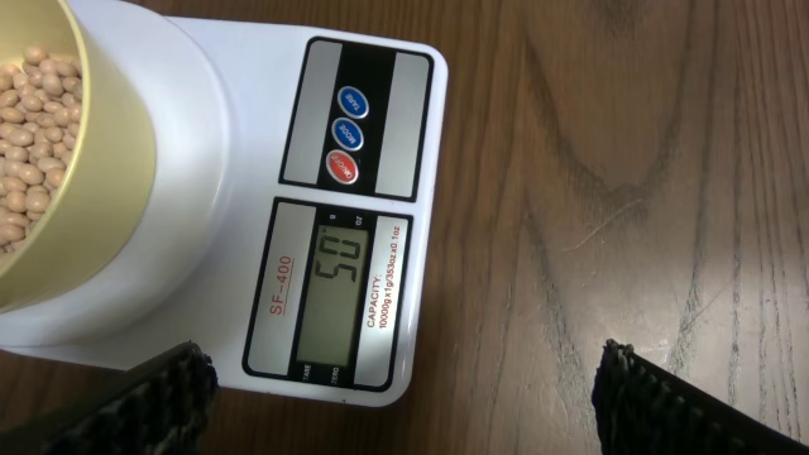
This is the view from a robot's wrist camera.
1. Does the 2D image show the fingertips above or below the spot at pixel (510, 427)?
above
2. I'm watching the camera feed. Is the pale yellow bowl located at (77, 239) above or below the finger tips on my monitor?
above
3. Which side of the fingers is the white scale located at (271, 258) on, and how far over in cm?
5.2 to the left
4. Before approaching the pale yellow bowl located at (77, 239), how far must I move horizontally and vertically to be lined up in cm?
9.2 to the left, 1.9 up
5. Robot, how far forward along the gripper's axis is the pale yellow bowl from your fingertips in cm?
3.0
